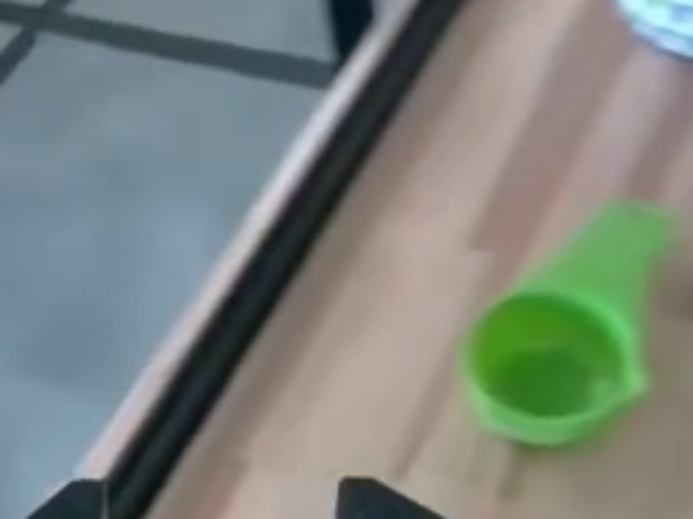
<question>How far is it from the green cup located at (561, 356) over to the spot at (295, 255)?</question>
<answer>13.9 cm</answer>
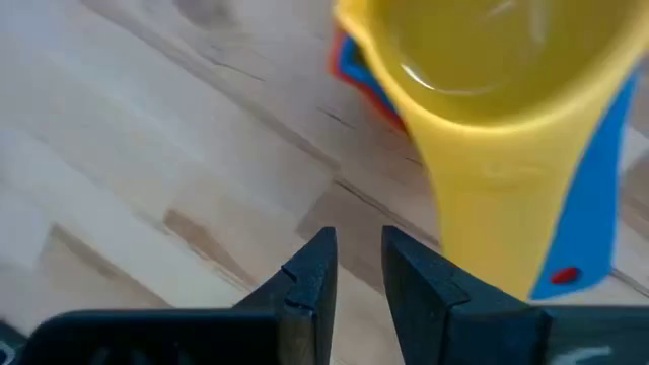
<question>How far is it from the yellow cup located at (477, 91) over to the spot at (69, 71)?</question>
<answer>20.3 cm</answer>
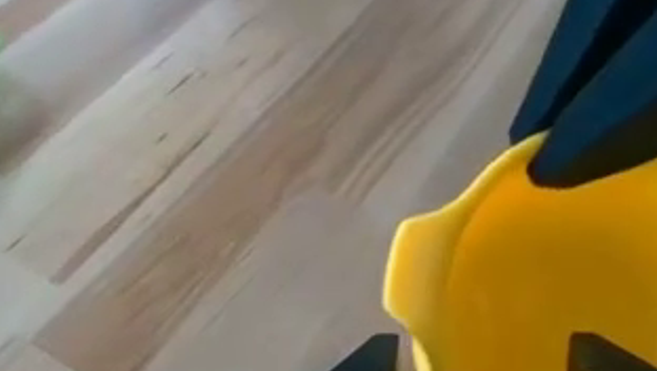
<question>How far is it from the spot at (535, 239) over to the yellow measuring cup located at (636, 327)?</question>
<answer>3.0 cm</answer>
